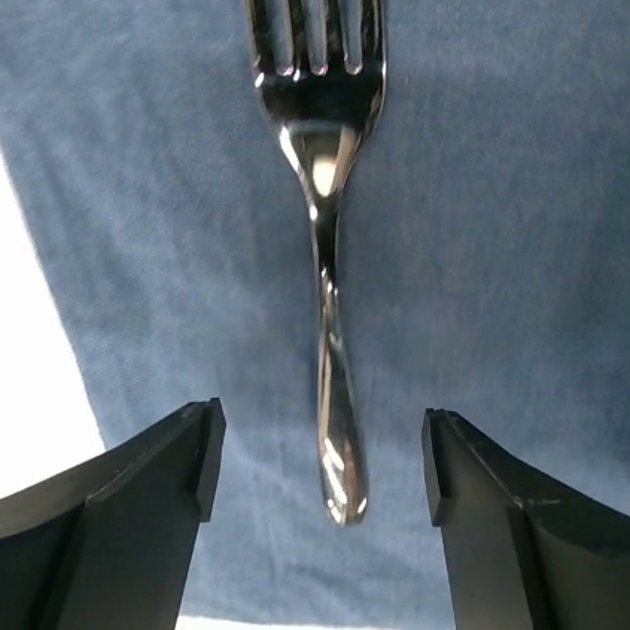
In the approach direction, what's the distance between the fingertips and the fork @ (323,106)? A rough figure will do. About 3 cm.
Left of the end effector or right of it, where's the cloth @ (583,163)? Right.
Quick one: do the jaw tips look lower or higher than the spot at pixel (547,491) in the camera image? Higher.
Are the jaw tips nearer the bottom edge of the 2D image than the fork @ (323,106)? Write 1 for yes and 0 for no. 1.
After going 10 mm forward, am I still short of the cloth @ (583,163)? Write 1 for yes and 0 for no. 1
